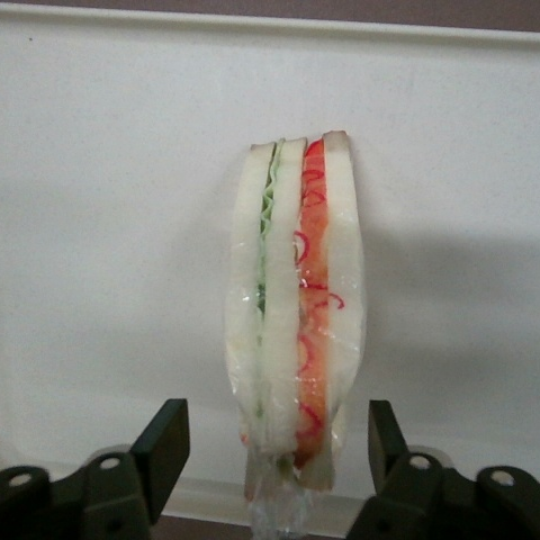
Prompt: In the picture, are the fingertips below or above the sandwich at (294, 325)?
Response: below

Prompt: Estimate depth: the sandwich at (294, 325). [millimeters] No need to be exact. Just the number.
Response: 152

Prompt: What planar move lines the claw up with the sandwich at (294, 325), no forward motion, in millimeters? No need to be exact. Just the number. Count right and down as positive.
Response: 5, -37

